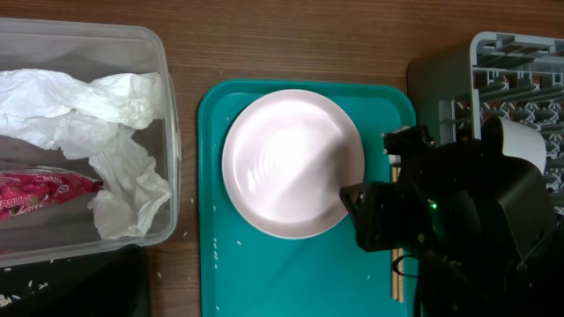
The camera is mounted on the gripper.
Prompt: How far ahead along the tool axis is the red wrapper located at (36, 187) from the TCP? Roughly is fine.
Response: 5 in from the fingertips.

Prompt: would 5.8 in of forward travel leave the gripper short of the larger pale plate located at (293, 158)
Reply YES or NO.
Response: YES.

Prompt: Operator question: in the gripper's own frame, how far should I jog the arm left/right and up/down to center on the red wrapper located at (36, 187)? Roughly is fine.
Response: The gripper should go 8 in to the left and 2 in down.

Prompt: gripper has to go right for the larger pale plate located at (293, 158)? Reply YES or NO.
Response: YES.

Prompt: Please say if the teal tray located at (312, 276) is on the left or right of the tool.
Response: right

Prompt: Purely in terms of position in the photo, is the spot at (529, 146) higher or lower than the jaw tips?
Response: The spot at (529, 146) is higher in the photo.

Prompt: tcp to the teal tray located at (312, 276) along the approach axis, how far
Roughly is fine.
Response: 8 in ahead.

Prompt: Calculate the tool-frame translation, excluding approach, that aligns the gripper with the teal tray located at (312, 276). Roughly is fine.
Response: The alignment correction needed for the teal tray located at (312, 276) in the gripper's own frame is 2 in to the right and 9 in down.

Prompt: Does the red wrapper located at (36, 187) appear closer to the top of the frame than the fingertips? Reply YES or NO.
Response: YES.

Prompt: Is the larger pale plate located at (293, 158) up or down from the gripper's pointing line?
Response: Shift down.

